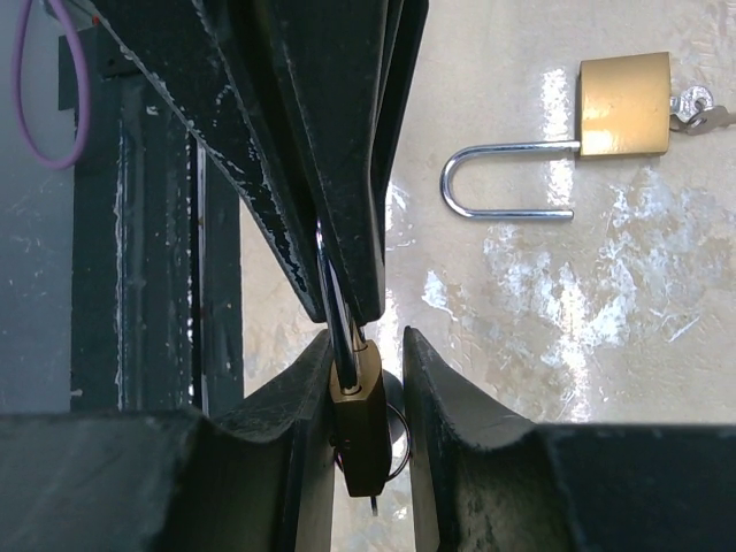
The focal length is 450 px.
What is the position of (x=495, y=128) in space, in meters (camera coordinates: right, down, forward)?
(0.074, -0.097, 0.283)

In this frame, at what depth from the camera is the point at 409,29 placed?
79 mm

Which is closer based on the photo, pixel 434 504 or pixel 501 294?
pixel 434 504

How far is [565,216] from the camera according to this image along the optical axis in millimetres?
265

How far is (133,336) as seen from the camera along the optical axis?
1.122ft

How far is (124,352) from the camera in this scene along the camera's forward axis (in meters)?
0.343

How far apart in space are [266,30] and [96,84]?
0.396m

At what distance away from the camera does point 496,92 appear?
11.18 inches

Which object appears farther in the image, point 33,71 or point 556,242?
point 33,71

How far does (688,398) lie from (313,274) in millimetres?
246

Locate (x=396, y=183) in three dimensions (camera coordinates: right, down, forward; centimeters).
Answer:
(1.3, -6.6, 29.9)

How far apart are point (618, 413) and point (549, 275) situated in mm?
86

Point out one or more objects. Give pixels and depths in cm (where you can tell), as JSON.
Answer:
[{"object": "larger brass padlock", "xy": [621, 106], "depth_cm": 24.8}, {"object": "key ring", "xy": [395, 443]}, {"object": "small brass padlock", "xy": [358, 432], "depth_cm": 10.0}]

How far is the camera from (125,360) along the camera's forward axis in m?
0.342

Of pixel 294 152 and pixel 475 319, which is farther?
pixel 475 319

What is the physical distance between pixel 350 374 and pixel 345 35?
2.59 inches

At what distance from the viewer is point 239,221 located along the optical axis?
33.0 cm

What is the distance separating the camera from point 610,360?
256 mm
